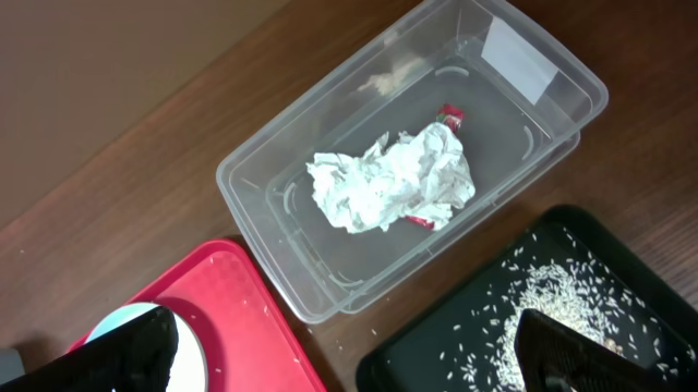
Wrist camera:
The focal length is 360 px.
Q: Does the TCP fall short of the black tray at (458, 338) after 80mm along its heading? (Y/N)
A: Y
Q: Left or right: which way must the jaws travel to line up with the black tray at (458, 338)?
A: My answer: right.
